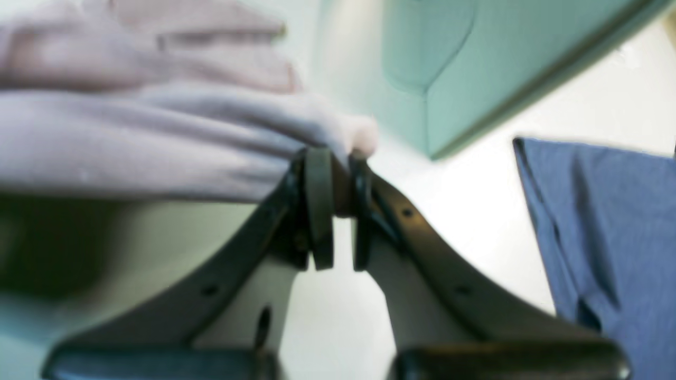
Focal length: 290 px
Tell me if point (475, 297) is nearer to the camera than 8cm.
yep
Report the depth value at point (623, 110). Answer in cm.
47.2cm
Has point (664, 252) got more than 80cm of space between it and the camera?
nope
